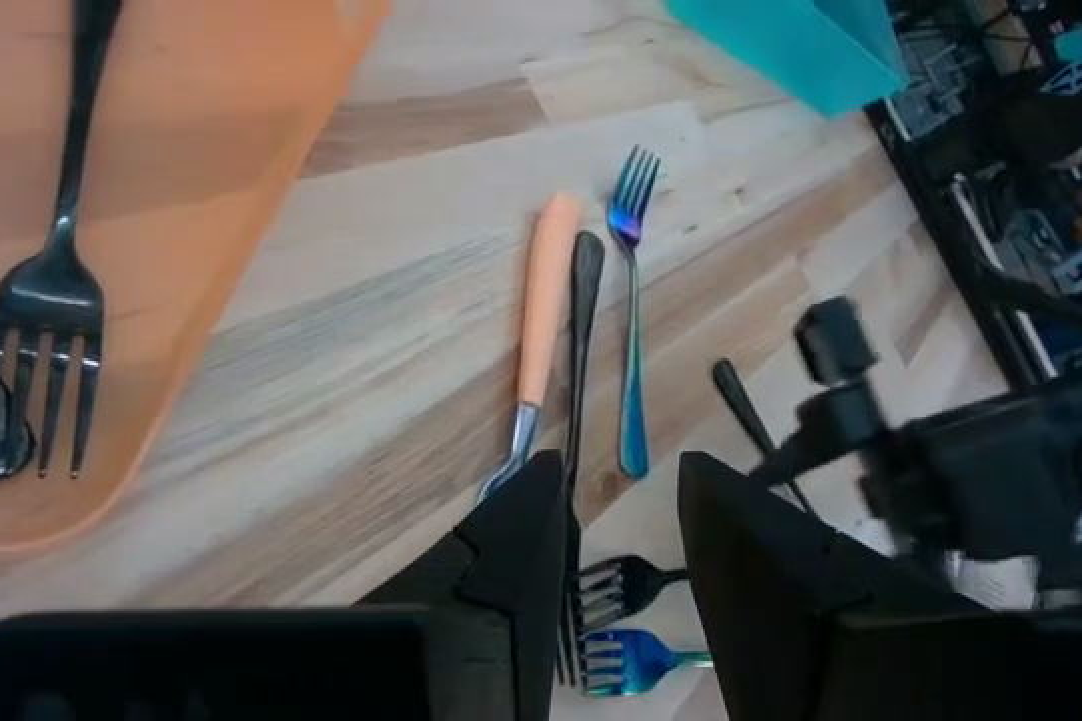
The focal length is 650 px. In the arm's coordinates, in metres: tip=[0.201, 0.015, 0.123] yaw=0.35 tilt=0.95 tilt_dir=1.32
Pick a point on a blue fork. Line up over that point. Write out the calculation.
Blue fork: pixel (630, 659)
Where the gripper would land: (334, 552)
Error right in the image ≈ 0.124 m
Error up in the image ≈ -0.034 m
Image right, in the arm's axes = (cos(yaw), sin(yaw)) = (cos(0.35), sin(0.35)) = (0.939, 0.343)
Image up, in the arm's axes = (-sin(yaw), cos(yaw)) = (-0.343, 0.939)
Move = error right × image right + error up × image up = 0.124 × (0.939, 0.343) + (-0.034) × (-0.343, 0.939) = (0.128, 0.011) m
New position = tip + move = (0.201, 0.015) + (0.128, 0.011) = (0.329, 0.026) m
Length of the move = √(0.128² + 0.011²) = 0.128 m
Already lined up (within 0.02 m)? 0.128 ≥ 0.02, so no
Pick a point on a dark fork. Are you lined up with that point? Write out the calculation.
Dark fork: pixel (622, 581)
Where the gripper would land: (334, 552)
Error right in the image ≈ 0.125 m
Error up in the image ≈ -0.003 m
Image right, in the arm's axes = (cos(yaw), sin(yaw)) = (cos(0.35), sin(0.35)) = (0.939, 0.343)
Image up, in the arm's axes = (-sin(yaw), cos(yaw)) = (-0.343, 0.939)
Move = error right × image right + error up × image up = 0.125 × (0.939, 0.343) + (-0.003) × (-0.343, 0.939) = (0.118, 0.040) m
New position = tip + move = (0.201, 0.015) + (0.118, 0.040) = (0.319, 0.055) m
Length of the move = √(0.118² + 0.040²) = 0.125 m
Lined up (within 0.02 m)? 0.125 ≥ 0.02, so no
